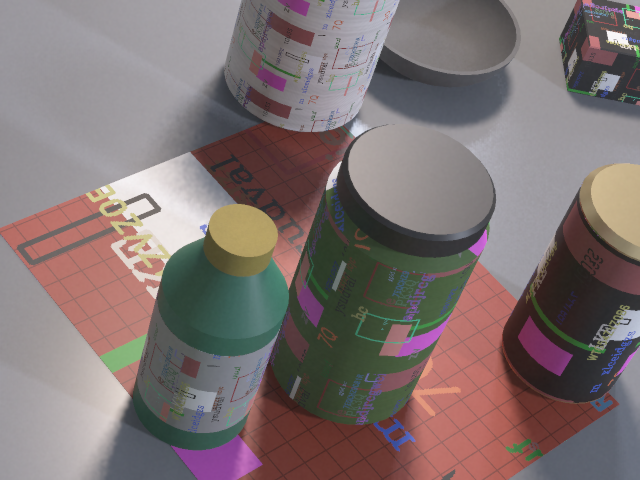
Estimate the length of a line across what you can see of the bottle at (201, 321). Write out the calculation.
Actual size ≈ 5.6 cm
Edges: (154, 306), (273, 346)
Apparent size = √((273 - 154)² + (346 - 306)²) = 126 px
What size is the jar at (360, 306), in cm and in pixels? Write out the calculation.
Actual size ≈ 15.4 cm
Edges: (310, 412), (443, 134)
Apparent size = √((443 - 310)² + (412 - 134)²) = 308 px
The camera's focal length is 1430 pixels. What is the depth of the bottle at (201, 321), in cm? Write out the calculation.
Distance = focal length × actual size / apparent size = 1430 × 5.6 / 126 = 63.6 cm
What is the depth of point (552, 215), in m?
0.853
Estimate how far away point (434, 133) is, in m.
0.655
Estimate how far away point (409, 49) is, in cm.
91.8
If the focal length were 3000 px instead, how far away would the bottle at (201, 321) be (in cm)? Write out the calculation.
Distance = focal length × actual size / apparent size = 3000 × 5.6 / 126 = 133.3 cm
